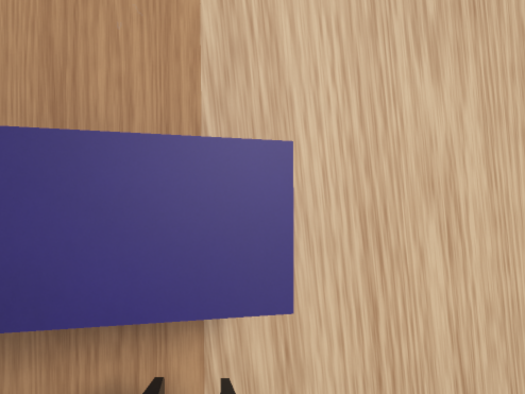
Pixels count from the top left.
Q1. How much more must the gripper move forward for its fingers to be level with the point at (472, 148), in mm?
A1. 87 millimetres.

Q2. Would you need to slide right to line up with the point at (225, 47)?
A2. Yep.

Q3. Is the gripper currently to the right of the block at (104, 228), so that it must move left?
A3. Yep.

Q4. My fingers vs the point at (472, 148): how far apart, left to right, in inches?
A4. 5.1 inches right.

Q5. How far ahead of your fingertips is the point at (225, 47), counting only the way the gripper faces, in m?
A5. 0.066 metres.

